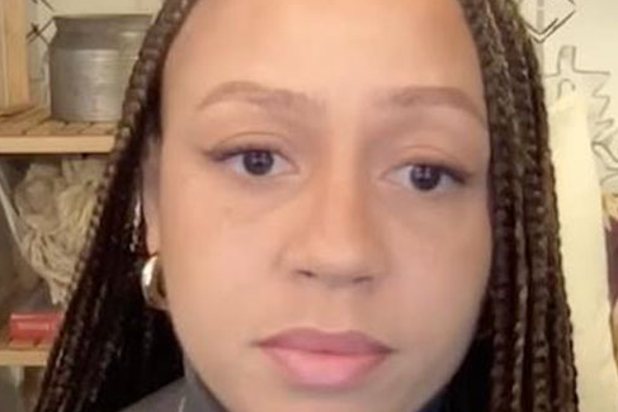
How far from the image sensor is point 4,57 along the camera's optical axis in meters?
2.28

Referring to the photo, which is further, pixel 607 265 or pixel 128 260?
pixel 607 265

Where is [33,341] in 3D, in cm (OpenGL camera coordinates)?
(-37, -18, -204)

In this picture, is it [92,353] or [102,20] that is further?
[102,20]

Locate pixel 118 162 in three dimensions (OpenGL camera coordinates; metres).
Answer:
(-0.12, 0.03, -0.93)

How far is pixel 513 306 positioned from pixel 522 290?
0.01m

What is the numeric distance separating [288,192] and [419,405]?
5.6 inches

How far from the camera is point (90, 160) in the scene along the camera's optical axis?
6.74 ft

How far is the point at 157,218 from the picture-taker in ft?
2.99

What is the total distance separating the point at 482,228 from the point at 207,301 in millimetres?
157

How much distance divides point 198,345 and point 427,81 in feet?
0.63

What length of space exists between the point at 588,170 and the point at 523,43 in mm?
1120

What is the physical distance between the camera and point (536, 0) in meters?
2.27

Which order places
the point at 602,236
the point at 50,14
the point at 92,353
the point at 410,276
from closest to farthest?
the point at 410,276
the point at 92,353
the point at 602,236
the point at 50,14

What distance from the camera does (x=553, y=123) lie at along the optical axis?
202 centimetres

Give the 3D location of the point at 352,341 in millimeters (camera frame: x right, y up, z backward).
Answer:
(22, -71, -786)

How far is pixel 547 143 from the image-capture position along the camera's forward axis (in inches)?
34.2

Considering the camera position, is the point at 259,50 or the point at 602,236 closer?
the point at 259,50

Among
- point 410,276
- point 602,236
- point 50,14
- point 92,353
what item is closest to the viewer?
point 410,276

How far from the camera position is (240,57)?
82 cm

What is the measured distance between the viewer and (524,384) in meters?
0.87

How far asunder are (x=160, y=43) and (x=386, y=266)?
211 mm

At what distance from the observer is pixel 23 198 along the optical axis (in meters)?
2.08
